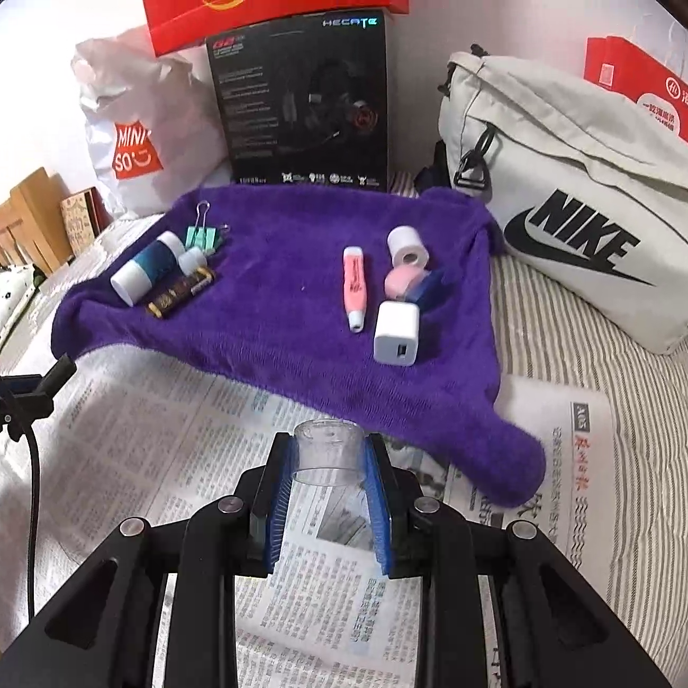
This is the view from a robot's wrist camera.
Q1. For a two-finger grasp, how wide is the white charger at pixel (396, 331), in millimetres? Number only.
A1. 25

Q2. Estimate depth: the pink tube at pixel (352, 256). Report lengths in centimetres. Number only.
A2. 25.5

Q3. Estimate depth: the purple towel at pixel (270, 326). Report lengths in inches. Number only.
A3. 9.1

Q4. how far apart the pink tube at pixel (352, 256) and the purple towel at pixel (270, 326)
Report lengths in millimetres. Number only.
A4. 89

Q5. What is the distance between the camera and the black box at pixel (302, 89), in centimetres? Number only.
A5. 26.7

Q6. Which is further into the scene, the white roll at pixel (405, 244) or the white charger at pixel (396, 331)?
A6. white roll

